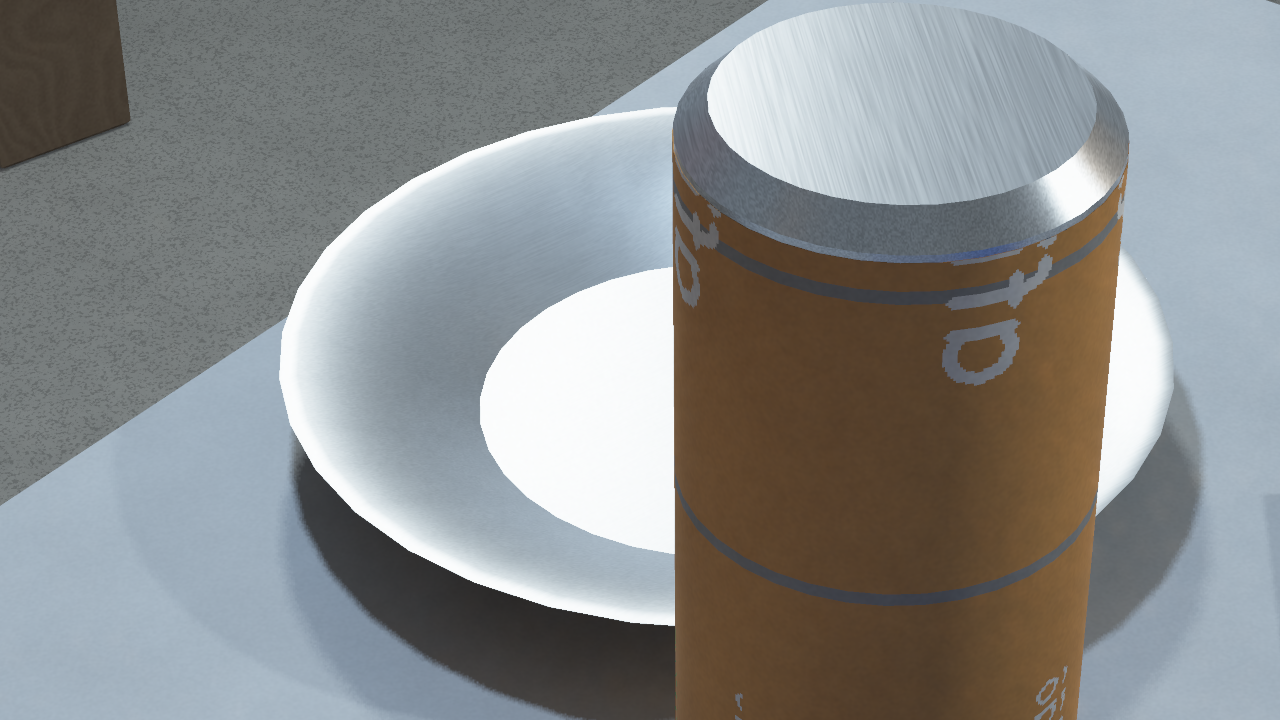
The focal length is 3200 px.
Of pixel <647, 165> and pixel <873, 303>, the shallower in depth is pixel <873, 303>.
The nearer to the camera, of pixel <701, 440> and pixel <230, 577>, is pixel <701, 440>.
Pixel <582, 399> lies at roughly 542 mm from the camera.
